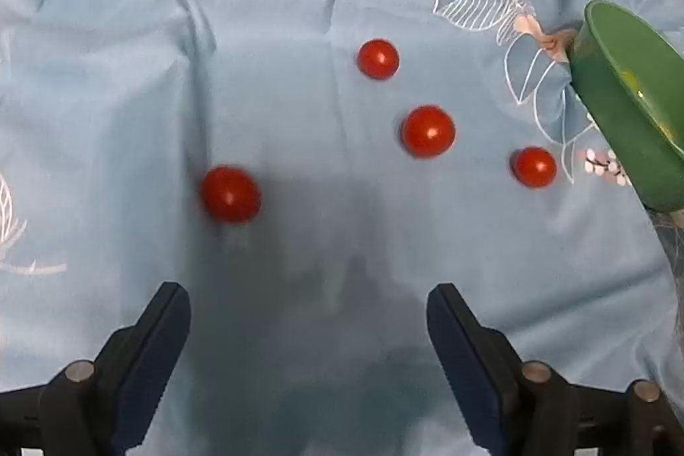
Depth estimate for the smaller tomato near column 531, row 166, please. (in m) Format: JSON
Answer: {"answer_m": 0.234}
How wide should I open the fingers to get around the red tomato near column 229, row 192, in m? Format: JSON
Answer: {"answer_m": 0.028}
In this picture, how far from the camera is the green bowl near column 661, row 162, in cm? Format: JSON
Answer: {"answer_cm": 20.6}
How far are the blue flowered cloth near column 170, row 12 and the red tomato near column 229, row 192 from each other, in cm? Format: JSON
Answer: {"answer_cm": 12.9}
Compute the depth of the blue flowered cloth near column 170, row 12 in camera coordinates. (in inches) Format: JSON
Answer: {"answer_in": 8.9}
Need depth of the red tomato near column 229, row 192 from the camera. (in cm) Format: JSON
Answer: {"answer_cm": 18.6}
